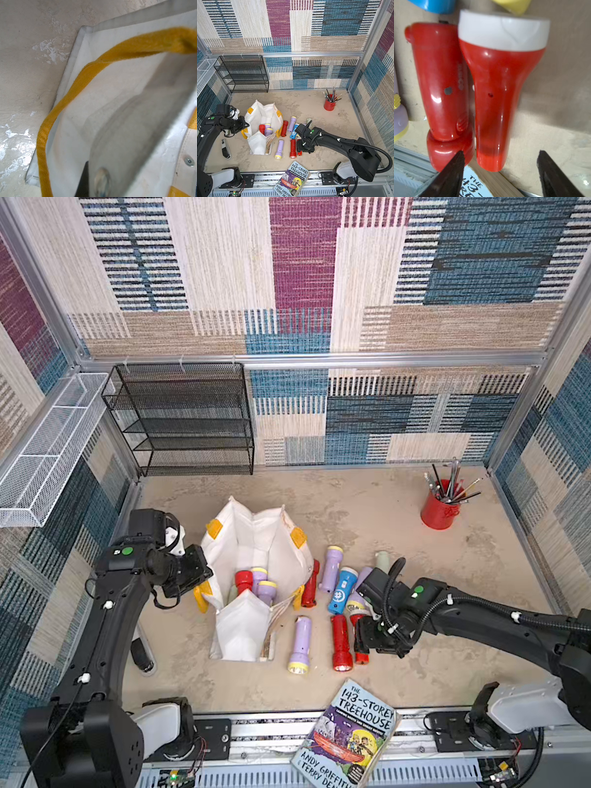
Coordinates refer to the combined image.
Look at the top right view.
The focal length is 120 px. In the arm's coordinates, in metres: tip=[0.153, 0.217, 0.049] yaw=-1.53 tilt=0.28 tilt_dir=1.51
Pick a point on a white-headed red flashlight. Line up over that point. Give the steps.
White-headed red flashlight: at (499, 87)
Going straight down, the gripper lands at: (504, 154)
Error right in the image ≈ -0.002 m
Error up in the image ≈ 0.058 m
Image right, in the arm's axes = (cos(yaw), sin(yaw)) = (cos(-1.53), sin(-1.53)) = (0.041, -0.999)
Image up, in the arm's axes = (-sin(yaw), cos(yaw)) = (0.999, 0.041)
Move = error right * image right + error up * image up = -0.002 * (0.041, -0.999) + 0.058 * (0.999, 0.041) = (0.058, 0.004) m
Target = tip + move = (0.153, 0.217) + (0.058, 0.004) = (0.211, 0.221) m
Distance to move = sqrt(0.058^2 + 0.004^2) = 0.058 m
Already lined up (within 0.02 m)? 0.058 >= 0.02, so no
